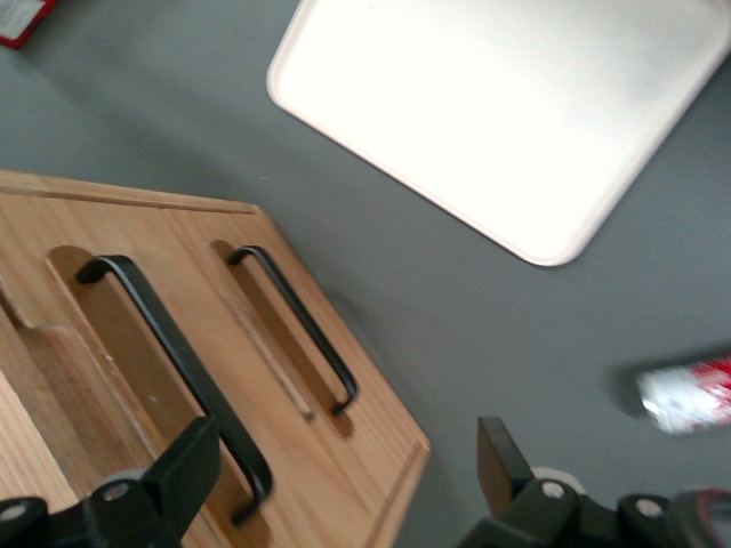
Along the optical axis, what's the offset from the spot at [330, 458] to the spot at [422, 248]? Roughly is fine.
141 millimetres more distance.
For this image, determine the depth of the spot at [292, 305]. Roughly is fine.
388 millimetres, roughly.
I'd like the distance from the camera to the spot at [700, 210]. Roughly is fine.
I'd say 400 millimetres.
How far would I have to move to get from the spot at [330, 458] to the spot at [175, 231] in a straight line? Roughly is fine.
They're about 222 millimetres apart.
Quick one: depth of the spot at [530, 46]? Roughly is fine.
Roughly 425 millimetres from the viewpoint.
